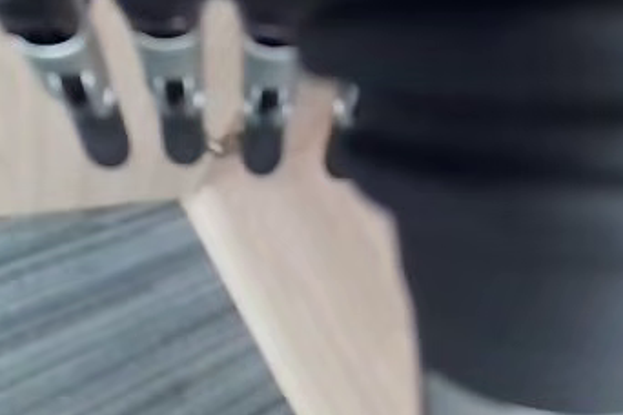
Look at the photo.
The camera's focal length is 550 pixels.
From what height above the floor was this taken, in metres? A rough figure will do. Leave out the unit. 0.65
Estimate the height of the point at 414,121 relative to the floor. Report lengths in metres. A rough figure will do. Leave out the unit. 0.61
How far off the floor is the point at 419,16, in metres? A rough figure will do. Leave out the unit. 0.62
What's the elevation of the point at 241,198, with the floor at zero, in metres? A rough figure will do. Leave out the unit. 0.07
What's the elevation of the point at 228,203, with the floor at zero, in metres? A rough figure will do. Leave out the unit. 0.07
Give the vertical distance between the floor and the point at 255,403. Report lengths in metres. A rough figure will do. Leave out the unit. 0.00
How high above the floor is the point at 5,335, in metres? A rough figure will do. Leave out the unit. 0.00
